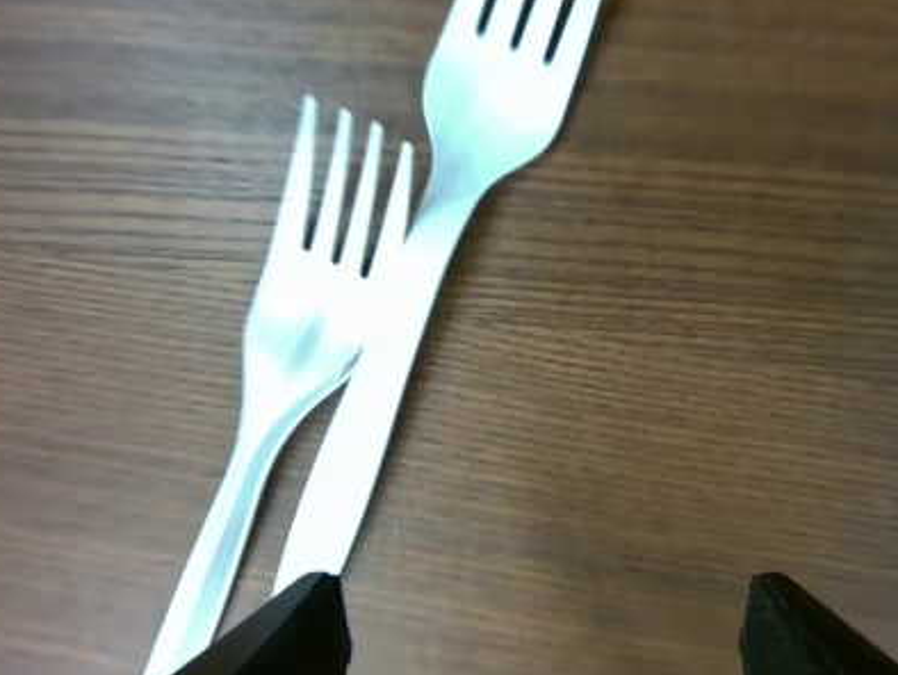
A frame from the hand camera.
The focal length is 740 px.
Query: Does the extended centerline of the gripper come within 0.02 metres of the white plastic fork near (311, 311)?
Result: Nope.
Query: After a 0.04 metres push forward along its pointing axis, is the end effector still shy of the white plastic fork near (311, 311)?
Result: Yep.
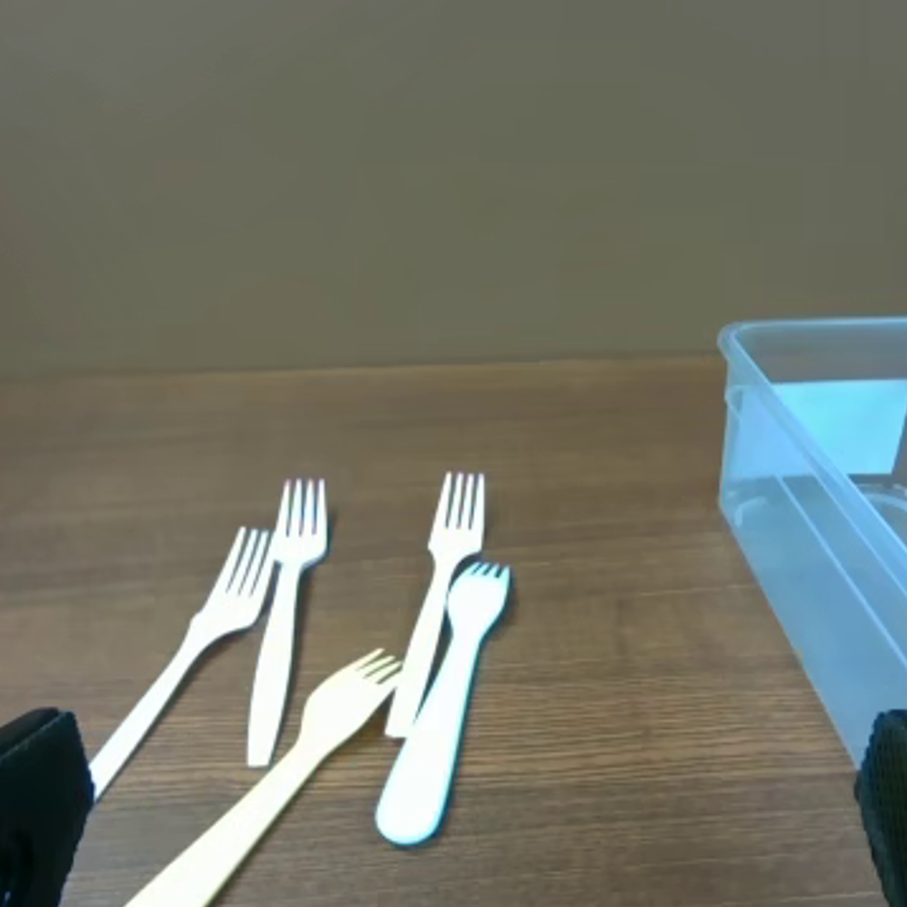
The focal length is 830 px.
Query: After a 0.1 metres push forward along its pointing axis, is the end effector still shy of the white plastic fork near (229, 616)?
Result: Yep.
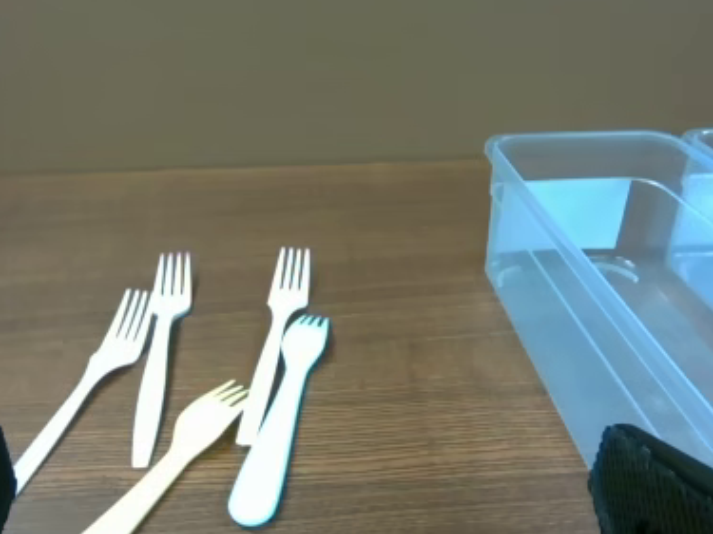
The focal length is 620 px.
Query: After a 0.5 metres push forward along its pointing axis, is the end effector still shy of the white plastic fork near (118, 354)?
Result: Nope.
